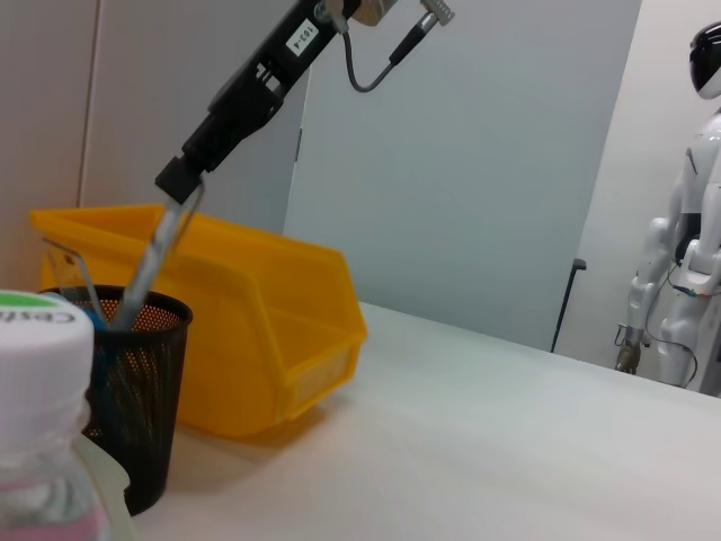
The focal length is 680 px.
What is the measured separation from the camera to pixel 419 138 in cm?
91.6

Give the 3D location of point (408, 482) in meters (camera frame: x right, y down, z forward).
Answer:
(0.037, 0.139, 0.457)

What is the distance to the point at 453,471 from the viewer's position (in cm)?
48.5

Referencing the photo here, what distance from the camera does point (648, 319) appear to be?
228.7cm

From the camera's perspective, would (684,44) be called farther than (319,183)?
Yes

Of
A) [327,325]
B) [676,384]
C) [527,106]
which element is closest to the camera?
[327,325]

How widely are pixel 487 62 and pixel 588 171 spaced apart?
0.195 metres

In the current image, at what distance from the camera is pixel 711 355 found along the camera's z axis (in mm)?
1892

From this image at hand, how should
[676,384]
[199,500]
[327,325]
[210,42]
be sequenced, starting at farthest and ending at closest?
1. [676,384]
2. [210,42]
3. [327,325]
4. [199,500]

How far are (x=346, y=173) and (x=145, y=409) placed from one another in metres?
0.622

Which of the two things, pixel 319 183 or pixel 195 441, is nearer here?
pixel 195 441

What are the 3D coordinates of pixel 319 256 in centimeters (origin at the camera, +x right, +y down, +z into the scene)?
(-2.7, -1.4, 54.8)

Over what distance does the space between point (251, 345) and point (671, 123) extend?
7.802 ft

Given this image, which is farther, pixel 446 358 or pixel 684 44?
pixel 684 44

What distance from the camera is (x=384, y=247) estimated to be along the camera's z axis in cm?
94.9

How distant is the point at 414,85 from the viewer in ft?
2.965

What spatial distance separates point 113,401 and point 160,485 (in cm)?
7.1

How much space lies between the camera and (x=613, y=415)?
2.151 ft

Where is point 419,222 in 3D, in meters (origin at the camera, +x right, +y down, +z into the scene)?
(0.091, -0.069, 0.937)

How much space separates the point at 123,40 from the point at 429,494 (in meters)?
0.419

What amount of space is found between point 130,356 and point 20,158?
22.9cm

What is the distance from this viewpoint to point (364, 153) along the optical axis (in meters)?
0.927

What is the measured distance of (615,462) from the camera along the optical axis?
1.811 feet
